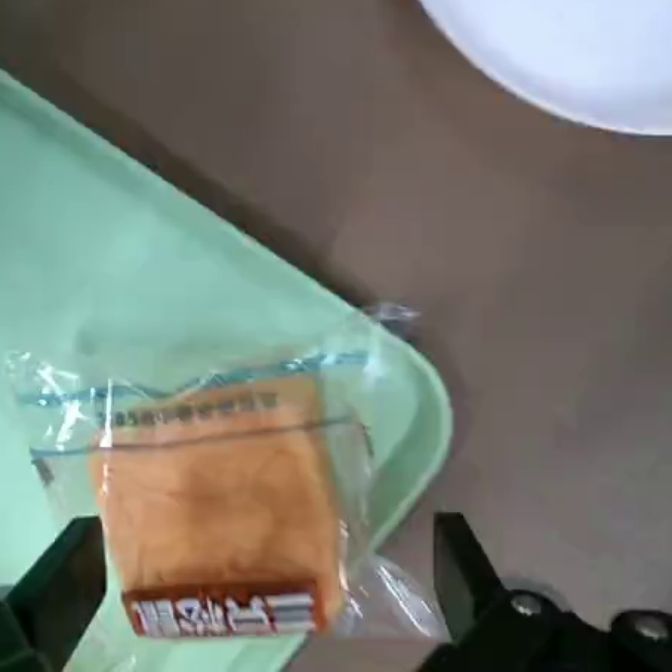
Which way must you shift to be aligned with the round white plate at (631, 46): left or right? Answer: Right.
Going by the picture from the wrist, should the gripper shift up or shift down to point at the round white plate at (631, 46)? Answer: I'd say up.
